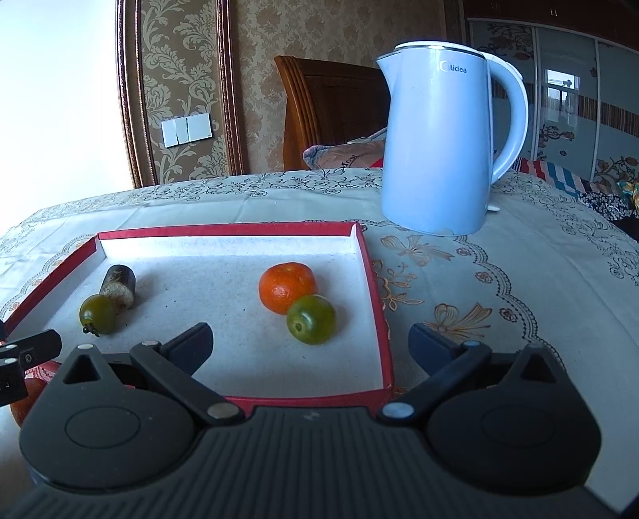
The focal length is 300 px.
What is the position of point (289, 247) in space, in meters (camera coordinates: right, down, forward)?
(-0.023, -0.008, 0.288)

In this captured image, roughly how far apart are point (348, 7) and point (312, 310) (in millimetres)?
1567

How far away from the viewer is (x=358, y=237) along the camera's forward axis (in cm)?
25.8

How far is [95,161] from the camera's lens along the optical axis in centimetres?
73.3

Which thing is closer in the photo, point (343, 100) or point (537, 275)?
point (537, 275)

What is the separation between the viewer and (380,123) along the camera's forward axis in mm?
1335

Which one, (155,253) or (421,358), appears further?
(155,253)

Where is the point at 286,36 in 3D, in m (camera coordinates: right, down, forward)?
(-0.110, -0.904, 0.979)

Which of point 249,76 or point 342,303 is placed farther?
point 249,76

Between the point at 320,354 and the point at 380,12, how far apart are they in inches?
70.44

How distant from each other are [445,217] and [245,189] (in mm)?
329

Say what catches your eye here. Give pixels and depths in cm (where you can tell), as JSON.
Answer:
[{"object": "stem", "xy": [90, 329], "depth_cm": 17.9}, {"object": "pale blue kettle", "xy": [443, 144], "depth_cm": 26.9}, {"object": "red-rimmed tray", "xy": [376, 280]}]

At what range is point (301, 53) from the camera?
1.058 m

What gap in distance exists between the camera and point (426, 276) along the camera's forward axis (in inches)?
9.96

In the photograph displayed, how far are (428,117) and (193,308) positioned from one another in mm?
285

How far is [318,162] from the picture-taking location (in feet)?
3.285

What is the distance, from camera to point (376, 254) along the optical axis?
289 mm

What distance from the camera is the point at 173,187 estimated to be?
55.9 centimetres
